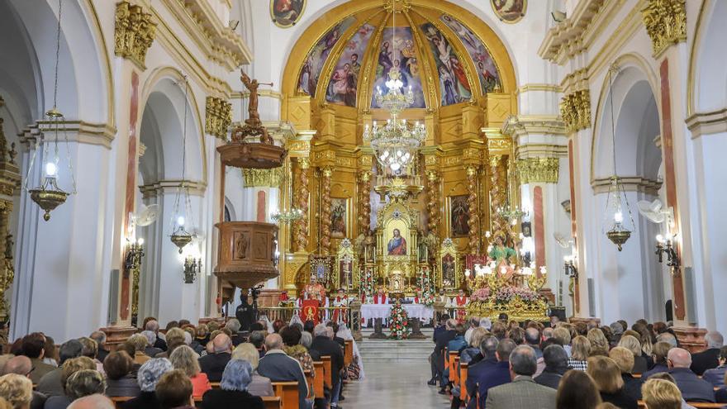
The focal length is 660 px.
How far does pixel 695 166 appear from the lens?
897cm

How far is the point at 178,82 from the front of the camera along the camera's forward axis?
1198 centimetres

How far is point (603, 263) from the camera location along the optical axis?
12531 millimetres

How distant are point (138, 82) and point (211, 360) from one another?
555cm

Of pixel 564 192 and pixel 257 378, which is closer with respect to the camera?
pixel 257 378

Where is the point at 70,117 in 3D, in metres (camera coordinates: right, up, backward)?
(-3.89, 1.15, -8.82)

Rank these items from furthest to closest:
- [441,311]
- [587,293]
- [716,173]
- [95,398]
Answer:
[441,311]
[587,293]
[716,173]
[95,398]

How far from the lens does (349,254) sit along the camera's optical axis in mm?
21859

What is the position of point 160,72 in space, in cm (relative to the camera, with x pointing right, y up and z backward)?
(-337, 220, -1105)

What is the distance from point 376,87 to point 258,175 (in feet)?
21.9

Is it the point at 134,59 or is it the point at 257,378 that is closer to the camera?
the point at 257,378

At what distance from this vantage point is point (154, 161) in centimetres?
1355

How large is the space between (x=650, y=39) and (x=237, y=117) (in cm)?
1216

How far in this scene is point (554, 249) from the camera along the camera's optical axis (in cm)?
1798

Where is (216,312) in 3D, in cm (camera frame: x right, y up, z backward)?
(-298, -219, -1344)

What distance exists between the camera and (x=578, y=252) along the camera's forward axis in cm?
1362

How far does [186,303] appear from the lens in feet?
40.4

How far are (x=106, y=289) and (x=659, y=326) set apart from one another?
7.69 m

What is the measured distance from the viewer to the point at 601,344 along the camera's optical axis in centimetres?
598

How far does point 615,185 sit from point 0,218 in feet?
37.8

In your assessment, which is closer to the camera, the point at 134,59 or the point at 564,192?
the point at 134,59

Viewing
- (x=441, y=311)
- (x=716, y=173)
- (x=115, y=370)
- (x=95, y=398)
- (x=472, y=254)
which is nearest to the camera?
(x=95, y=398)

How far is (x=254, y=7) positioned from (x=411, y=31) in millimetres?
6036
